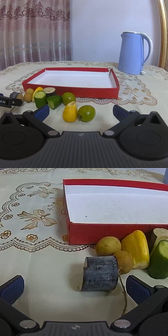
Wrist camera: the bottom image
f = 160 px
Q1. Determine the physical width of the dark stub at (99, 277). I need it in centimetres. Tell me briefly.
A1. Somewhere near 3.4 cm.

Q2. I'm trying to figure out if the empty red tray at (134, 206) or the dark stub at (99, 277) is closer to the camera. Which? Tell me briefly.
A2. The dark stub is nearer the lens.

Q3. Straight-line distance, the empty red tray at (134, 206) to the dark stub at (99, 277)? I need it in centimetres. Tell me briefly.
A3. Looks like 22.4 cm.

